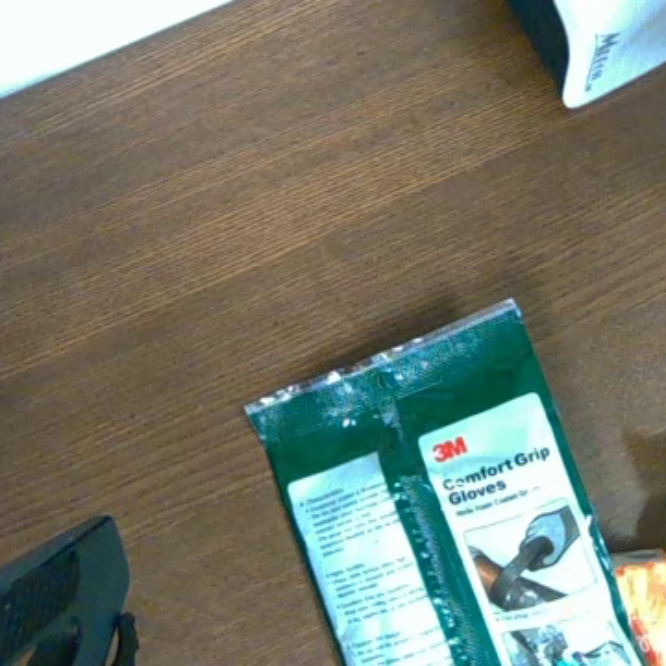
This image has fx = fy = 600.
Projected onto the approach axis, the distance from the fingertips to the pack at (450,539) comes to 13.2 cm.
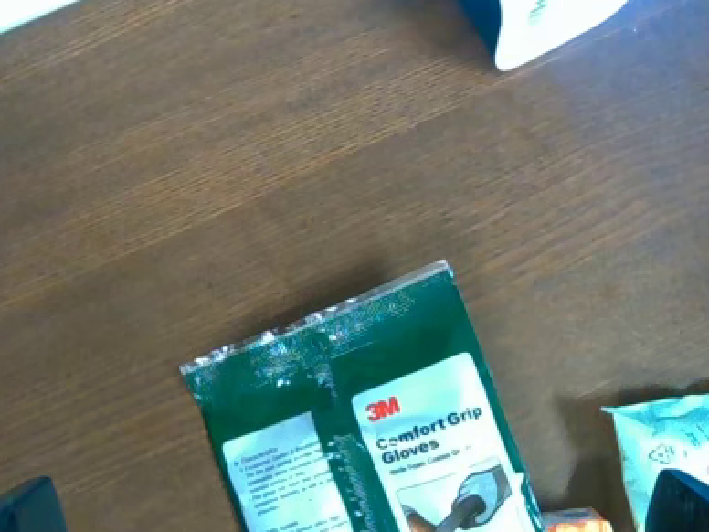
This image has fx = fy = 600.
Projected onto the approach axis, the distance from the fingertips to the pack at (368,457) comes to 14.2 cm.
